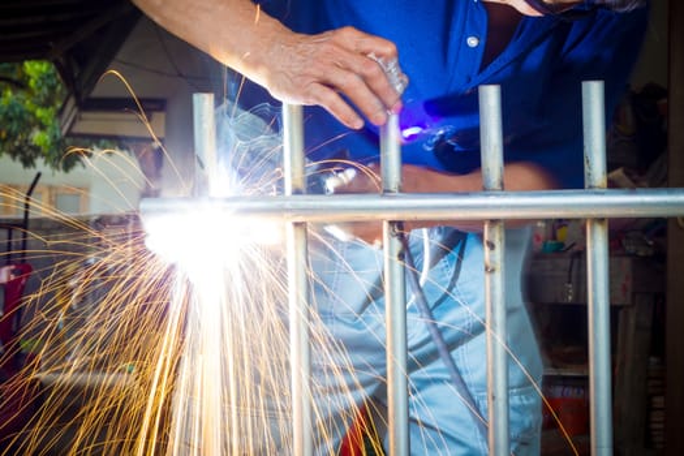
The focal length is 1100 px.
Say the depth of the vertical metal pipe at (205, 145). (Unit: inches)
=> 53.8 in.
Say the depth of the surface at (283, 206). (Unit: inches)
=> 52.7 in.
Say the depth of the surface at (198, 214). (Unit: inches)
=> 52.8 in.
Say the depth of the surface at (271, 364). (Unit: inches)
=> 77.3 in.
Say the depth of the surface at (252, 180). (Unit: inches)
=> 75.3 in.
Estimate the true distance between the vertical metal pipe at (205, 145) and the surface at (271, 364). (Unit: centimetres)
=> 69.2 cm.
